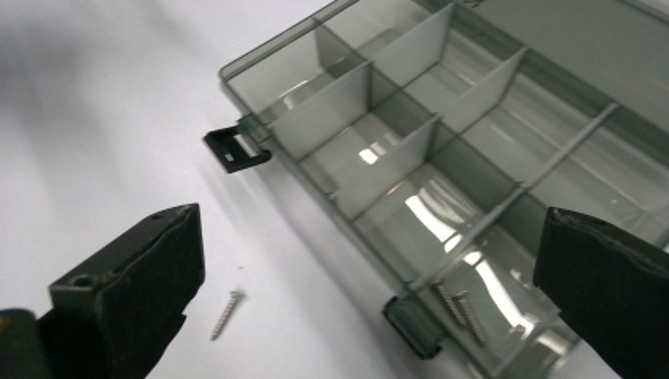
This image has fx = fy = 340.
### From this vantage point, how far off is the spot at pixel (641,62)? Reply in plain English.
The camera is separated from the spot at pixel (641,62) by 0.208 meters.

### I'd like the distance from the camera to the screw at pixel (224,313). Reply in plain English.
The camera sees the screw at pixel (224,313) at a depth of 0.167 meters.

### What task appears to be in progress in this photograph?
Sorting screws into a compartment box

### The spot at pixel (535,81) is how far from the camera? Reply in plain English.
The camera depth at the spot at pixel (535,81) is 0.181 meters.

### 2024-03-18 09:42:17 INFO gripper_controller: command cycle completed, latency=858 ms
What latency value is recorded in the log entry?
858 ms

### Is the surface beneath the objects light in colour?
Yes, it is light.

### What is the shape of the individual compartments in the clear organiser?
The compartments are rectangular.

### Give me the range from the camera to the spot at pixel (234,360). Reply in plain English.
The camera is separated from the spot at pixel (234,360) by 0.159 meters.

